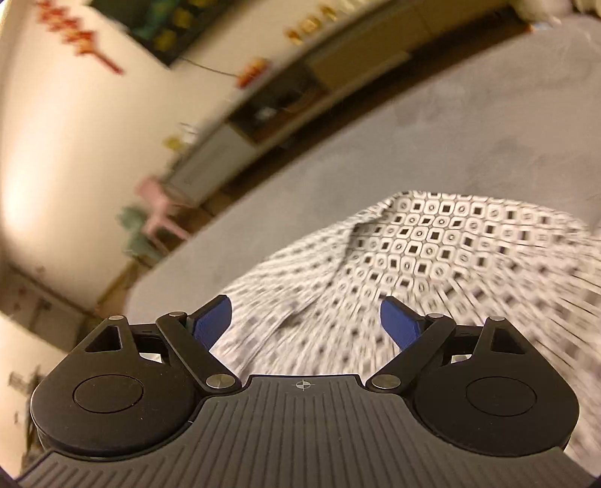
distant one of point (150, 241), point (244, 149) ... point (150, 241)
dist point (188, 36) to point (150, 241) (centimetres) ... 163
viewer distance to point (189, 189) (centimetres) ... 152
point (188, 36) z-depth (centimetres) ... 106
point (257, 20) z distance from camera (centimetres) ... 107
